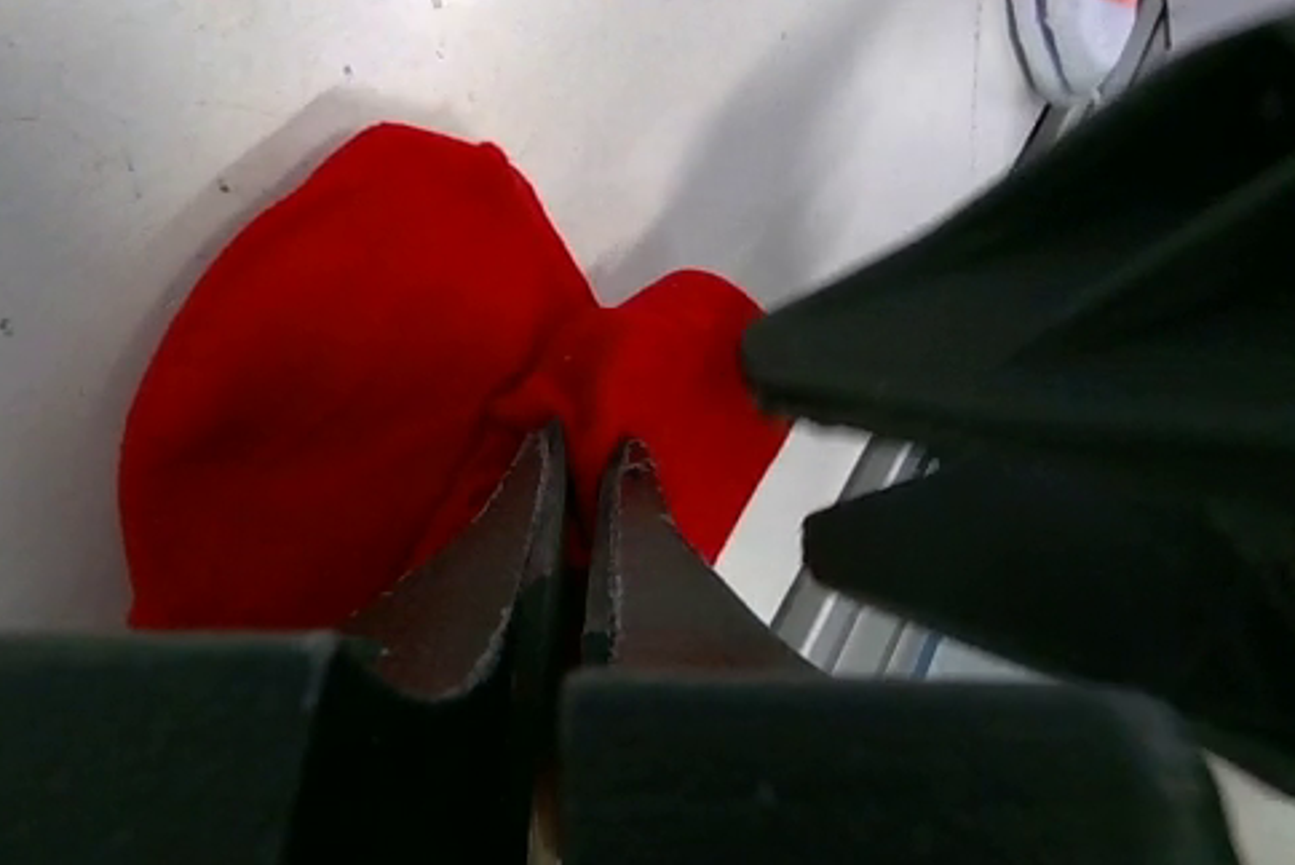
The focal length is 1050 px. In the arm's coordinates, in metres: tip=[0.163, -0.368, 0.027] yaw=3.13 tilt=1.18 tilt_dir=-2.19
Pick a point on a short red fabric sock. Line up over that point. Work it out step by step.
Short red fabric sock: at (346, 384)
Spot straight below the gripper: (594, 460)
Error right in the image ≈ -0.030 m
Error up in the image ≈ 0.011 m
Image right, in the arm's axes = (cos(yaw), sin(yaw)) = (cos(3.13), sin(3.13)) = (-1.000, 0.012)
Image up, in the arm's axes = (-sin(yaw), cos(yaw)) = (-0.012, -1.000)
Move = error right × image right + error up × image up = -0.030 × (-1.000, 0.012) + 0.011 × (-0.012, -1.000) = (0.030, -0.011) m
Target = tip + move = (0.163, -0.368) + (0.030, -0.011) = (0.193, -0.379) m
Distance to move = √(0.030² + (-0.011)²) = 0.032 m
Lined up to begin with (within 0.02 m)? 0.032 ≥ 0.02, so no
